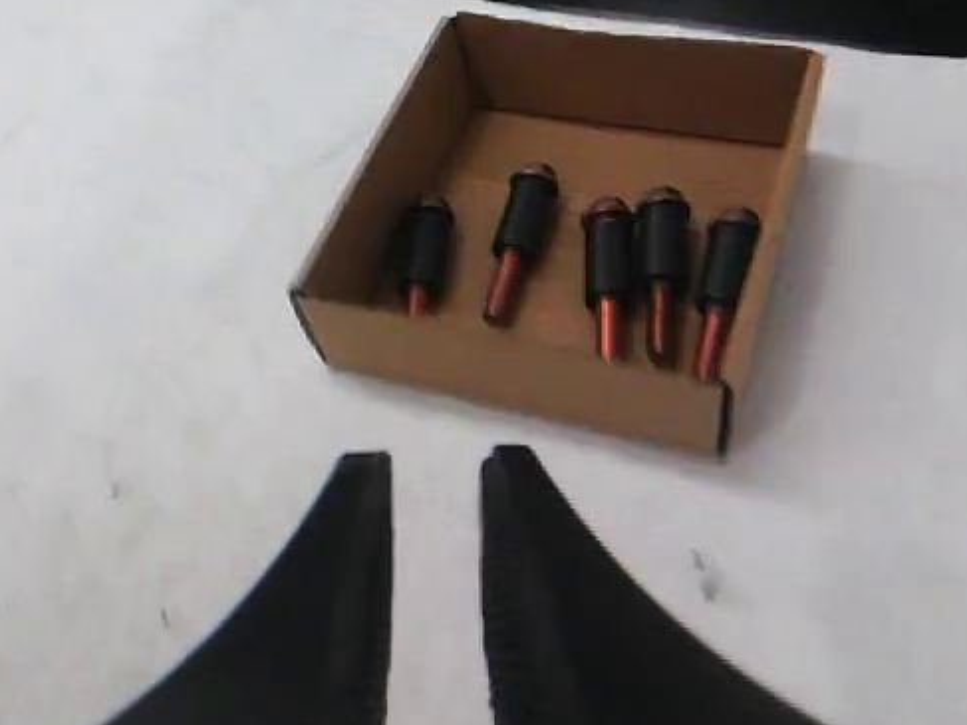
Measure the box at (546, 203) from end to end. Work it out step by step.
Actual span ≈ 15.3 cm
Edges: (364, 159), (779, 259)
Apparent span = √((779 − 364)² + (259 − 159)²) = 427 px
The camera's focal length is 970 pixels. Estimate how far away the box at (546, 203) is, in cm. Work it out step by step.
Distance = focal length × actual span / apparent span = 970 × 15.3 / 427 = 34.8 cm
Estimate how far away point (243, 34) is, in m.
0.510
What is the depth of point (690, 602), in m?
0.292
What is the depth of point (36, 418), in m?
0.377
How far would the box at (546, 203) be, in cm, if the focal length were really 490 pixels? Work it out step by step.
Distance = focal length × actual span / apparent span = 490 × 15.3 / 427 = 17.6 cm
